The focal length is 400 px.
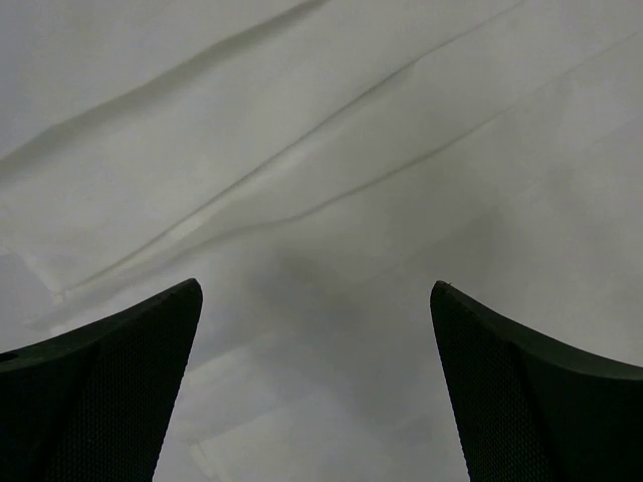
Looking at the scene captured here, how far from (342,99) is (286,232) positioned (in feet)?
0.247

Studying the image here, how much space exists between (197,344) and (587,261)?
22.9cm

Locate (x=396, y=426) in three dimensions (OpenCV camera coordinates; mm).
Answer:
(42, 119, 248)

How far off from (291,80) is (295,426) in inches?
8.11

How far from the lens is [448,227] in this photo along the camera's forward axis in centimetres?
21.3

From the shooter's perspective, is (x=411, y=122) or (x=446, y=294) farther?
(x=411, y=122)

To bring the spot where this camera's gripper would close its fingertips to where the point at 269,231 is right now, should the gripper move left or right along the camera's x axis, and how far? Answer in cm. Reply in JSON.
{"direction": "left", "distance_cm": 2.7}

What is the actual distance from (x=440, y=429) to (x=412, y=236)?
13.0 centimetres

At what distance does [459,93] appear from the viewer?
196 mm

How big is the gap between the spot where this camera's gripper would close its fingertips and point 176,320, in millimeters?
50

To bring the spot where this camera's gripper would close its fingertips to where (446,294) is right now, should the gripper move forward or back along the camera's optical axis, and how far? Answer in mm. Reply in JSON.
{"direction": "back", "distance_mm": 21}

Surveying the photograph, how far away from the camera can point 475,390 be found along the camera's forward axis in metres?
0.102

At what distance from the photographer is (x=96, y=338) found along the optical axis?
3.48 inches

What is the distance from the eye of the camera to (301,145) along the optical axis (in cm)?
20.6

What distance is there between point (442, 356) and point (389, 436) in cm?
14.7

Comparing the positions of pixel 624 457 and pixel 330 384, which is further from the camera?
pixel 330 384

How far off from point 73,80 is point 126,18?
4.3 cm

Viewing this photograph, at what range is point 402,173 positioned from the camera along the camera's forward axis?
0.679 ft

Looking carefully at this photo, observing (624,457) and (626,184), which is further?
(626,184)

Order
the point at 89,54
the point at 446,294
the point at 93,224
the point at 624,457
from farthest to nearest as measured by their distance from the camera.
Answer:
the point at 93,224 > the point at 89,54 > the point at 446,294 > the point at 624,457

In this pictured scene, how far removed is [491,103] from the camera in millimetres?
197

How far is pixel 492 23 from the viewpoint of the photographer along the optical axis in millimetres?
187

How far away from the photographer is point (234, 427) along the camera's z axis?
25.4 centimetres

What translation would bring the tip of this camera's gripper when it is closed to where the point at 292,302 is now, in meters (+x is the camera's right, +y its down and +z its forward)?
(-0.016, 0.018, 0.077)

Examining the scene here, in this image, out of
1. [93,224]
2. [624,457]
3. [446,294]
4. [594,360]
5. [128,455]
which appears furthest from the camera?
[93,224]

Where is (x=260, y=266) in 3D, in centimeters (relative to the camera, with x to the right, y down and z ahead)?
(-3.9, 1.6, 22.2)

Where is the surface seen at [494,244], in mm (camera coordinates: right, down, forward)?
(90, 3, 215)
